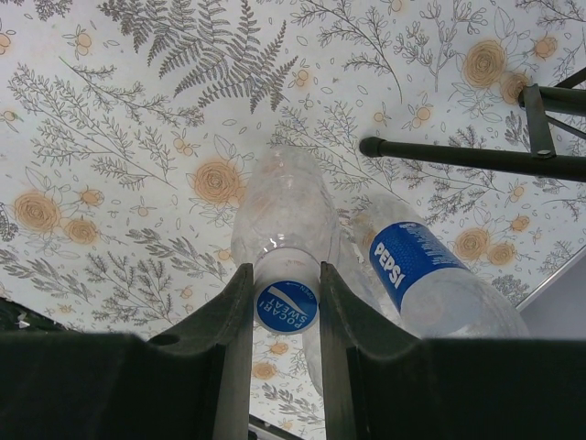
The cap located at x=286, y=272 vs. the bottle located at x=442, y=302: which is farther from the gripper fingertips?
A) the bottle
B) the cap
A)

Is the blue label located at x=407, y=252 farther than 70 mm from the gripper's fingertips by straight-line distance?
A) No
B) Yes
B)

